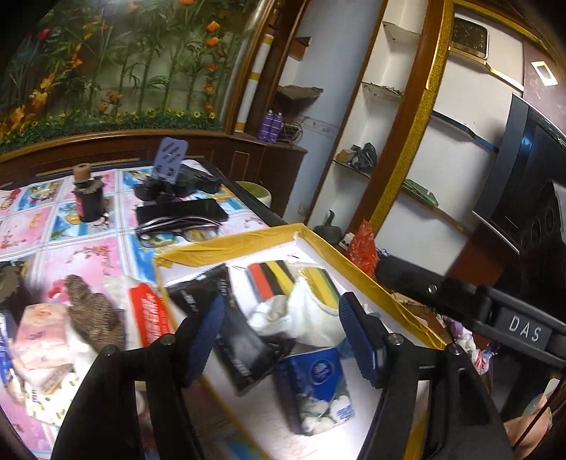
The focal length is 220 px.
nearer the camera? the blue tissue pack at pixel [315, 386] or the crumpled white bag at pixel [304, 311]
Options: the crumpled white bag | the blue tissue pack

the blue tissue pack

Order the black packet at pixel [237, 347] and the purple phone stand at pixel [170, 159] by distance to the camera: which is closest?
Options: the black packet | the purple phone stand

the black packet

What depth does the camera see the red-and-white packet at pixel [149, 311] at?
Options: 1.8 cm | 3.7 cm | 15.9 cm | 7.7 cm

15.9 cm

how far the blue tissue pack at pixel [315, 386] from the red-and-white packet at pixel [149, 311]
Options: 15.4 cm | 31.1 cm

15.4 cm

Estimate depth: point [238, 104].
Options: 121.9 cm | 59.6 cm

121.9 cm

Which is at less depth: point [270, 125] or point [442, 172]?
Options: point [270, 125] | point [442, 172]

point [442, 172]

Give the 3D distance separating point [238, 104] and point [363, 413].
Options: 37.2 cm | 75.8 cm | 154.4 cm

154.4 cm

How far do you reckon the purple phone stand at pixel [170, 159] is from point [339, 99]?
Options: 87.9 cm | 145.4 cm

145.4 cm

